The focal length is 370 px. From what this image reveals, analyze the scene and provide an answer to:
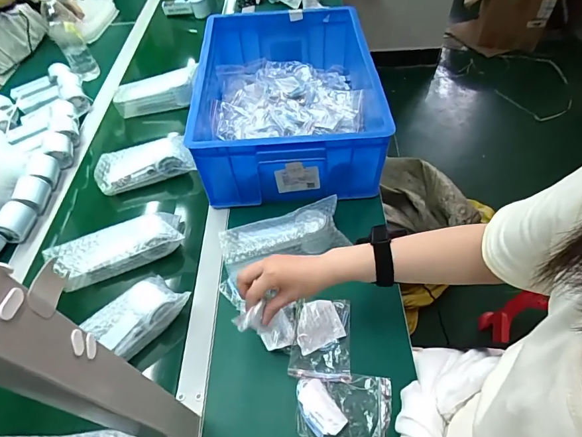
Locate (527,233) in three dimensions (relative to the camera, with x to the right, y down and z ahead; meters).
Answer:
(0.182, 0.012, 0.280)

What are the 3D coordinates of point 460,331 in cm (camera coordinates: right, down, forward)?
(59.2, 39.3, 127.0)

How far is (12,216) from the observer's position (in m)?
0.68

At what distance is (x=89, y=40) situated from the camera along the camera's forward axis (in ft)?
3.84

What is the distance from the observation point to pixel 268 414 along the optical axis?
0.50 m

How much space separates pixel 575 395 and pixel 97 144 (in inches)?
50.19

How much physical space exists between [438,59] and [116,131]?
1.92 m

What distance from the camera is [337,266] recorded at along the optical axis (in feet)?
1.51

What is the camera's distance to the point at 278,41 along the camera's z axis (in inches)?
34.73

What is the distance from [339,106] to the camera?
79.2cm

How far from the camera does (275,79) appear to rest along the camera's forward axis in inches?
33.06

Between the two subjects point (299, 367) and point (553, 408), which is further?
point (299, 367)

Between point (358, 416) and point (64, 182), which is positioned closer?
point (358, 416)

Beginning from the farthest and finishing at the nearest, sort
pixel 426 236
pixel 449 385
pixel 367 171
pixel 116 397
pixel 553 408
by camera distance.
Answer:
pixel 367 171, pixel 426 236, pixel 449 385, pixel 116 397, pixel 553 408

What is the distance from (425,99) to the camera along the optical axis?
2.04 metres

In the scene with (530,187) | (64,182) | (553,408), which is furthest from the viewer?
(530,187)

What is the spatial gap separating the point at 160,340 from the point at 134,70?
1433mm

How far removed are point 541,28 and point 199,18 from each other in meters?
1.97

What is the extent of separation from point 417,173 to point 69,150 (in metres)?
1.11

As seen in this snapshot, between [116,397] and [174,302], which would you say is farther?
[174,302]

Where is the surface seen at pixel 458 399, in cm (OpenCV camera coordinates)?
(17.9, 19.4, 38.9)

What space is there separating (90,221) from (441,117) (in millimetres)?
1701

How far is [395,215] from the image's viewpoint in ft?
3.96
